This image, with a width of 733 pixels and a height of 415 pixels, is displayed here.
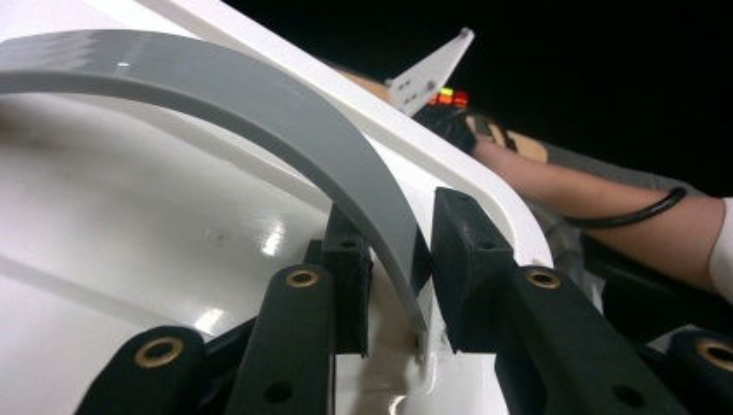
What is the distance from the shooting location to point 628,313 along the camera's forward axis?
440 millimetres

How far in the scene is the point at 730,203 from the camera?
37.0 cm

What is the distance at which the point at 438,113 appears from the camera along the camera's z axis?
321 mm

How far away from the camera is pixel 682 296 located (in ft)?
1.297

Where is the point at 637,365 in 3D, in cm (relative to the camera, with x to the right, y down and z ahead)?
(3.7, 2.1, 5.0)

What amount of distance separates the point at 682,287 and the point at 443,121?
326 mm

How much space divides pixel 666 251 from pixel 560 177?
13.2 cm

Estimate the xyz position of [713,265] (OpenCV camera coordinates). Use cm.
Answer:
(33.5, 5.6, 36.0)

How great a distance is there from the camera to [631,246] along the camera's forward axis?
1.275ft

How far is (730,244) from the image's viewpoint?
35.0 cm

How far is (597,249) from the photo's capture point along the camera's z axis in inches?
16.38

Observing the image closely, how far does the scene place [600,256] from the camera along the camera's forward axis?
0.412 meters

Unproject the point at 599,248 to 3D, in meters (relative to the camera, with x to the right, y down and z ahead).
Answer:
(0.260, 0.045, 0.418)

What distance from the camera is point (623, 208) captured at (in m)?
0.376

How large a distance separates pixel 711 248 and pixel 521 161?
19.9cm
